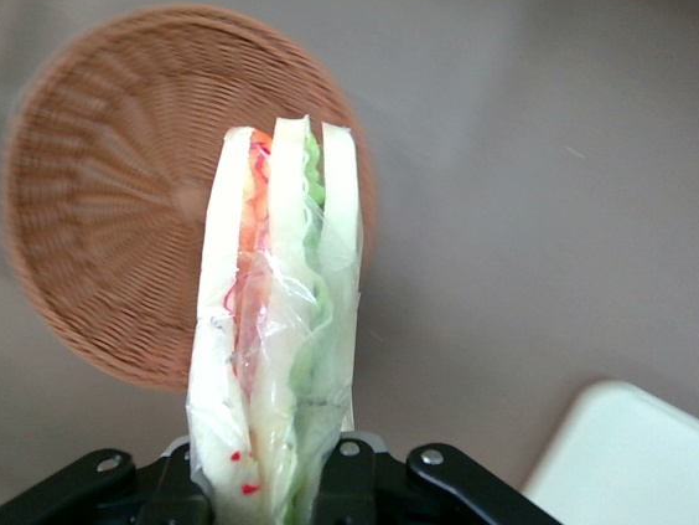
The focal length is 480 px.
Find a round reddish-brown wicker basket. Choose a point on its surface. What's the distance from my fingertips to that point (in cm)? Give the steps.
Where the fingertips would meet: pixel (279, 388), depth ~ 16.3 cm
Round reddish-brown wicker basket: pixel (119, 127), depth ~ 41.3 cm
Ahead = object depth - fingertip depth = 41.3 - 16.3 = 25.0 cm
Right of the fingertips ~ -15.6 cm
Down from the fingertips ~ -14.5 cm
Total distance = sqrt(ahead**2 + right**2 + down**2) = sqrt(25.0**2 + (-15.6)**2 + (-14.5)**2) = 32.8 cm
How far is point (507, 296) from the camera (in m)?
0.404
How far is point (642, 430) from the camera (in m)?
0.395
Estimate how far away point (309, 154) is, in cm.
17.4
